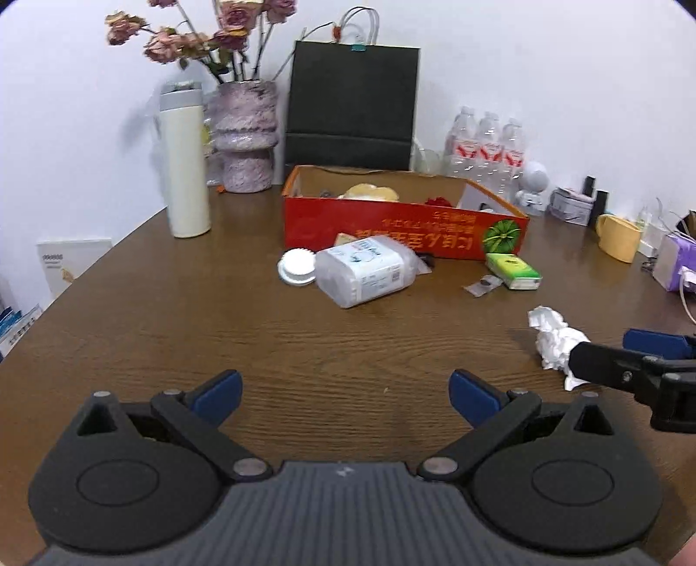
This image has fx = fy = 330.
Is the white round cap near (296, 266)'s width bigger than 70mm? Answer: No.
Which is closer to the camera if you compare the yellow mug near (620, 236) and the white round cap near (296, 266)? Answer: white round cap
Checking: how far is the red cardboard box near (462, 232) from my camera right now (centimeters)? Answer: 39.3
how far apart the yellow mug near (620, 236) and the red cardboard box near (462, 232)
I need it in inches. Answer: 17.1
